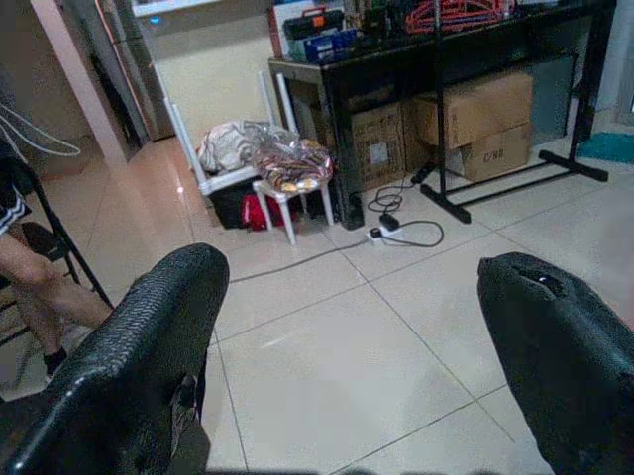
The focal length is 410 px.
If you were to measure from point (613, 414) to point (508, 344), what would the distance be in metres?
0.026

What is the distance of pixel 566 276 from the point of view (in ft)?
0.253

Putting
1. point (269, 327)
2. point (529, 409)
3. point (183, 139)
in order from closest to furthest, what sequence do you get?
point (529, 409) < point (269, 327) < point (183, 139)

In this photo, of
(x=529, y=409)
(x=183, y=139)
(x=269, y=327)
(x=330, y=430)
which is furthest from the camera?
(x=183, y=139)

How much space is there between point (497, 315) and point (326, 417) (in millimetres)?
1028

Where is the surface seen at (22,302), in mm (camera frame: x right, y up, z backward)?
(-937, -200, -1249)

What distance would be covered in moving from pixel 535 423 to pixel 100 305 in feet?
4.462

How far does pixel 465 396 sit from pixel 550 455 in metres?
1.031

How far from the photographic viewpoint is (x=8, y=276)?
1027mm

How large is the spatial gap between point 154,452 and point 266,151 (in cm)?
155.5

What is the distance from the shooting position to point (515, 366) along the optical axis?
8.4 centimetres

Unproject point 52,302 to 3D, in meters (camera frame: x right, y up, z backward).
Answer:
(-0.746, -0.177, -1.104)

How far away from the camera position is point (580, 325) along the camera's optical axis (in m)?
0.067

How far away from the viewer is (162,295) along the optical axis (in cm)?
6.9

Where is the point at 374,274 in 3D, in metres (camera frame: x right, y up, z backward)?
(0.188, -0.129, -1.435)

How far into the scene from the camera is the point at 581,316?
0.067 meters

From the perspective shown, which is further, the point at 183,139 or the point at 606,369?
the point at 183,139

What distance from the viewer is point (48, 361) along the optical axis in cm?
134.4

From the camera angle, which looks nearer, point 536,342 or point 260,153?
point 536,342

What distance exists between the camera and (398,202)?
182.3 cm

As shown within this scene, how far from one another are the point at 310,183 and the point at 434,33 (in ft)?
2.284

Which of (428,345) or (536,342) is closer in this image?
(536,342)

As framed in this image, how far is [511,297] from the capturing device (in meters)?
0.083
